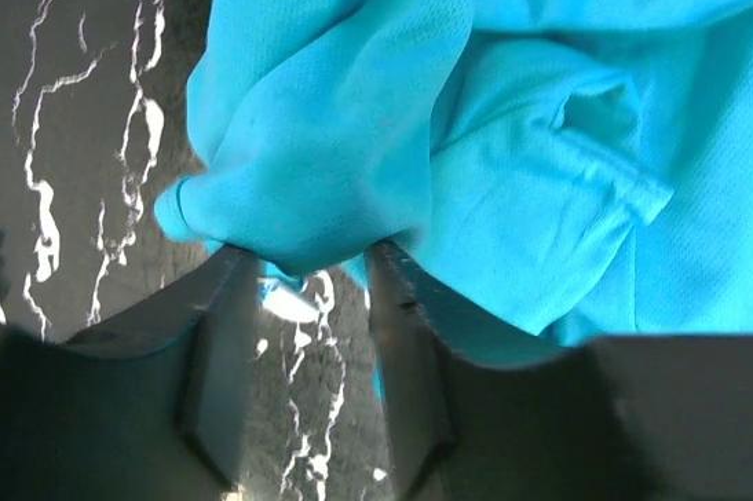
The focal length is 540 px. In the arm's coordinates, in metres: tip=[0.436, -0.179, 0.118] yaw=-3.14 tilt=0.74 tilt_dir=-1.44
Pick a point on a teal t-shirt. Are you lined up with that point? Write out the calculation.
Teal t-shirt: at (430, 88)
Spot straight below the gripper: (314, 245)
Offset right in the image ≈ 0.030 m
Offset up in the image ≈ 0.043 m
Image right, in the arm's axes = (cos(yaw), sin(yaw)) = (cos(-3.14), sin(-3.14)) = (-1.000, -0.002)
Image up, in the arm's axes = (-sin(yaw), cos(yaw)) = (0.002, -1.000)
Move = offset right × image right + offset up × image up = 0.030 × (-1.000, -0.002) + 0.043 × (0.002, -1.000) = (-0.030, -0.043) m
Target = tip + move = (0.436, -0.179) + (-0.030, -0.043) = (0.406, -0.222) m
Length of the move = √((-0.030)² + (-0.043)²) = 0.052 m
Lined up (within 0.02 m)? 0.052 ≥ 0.02, so no
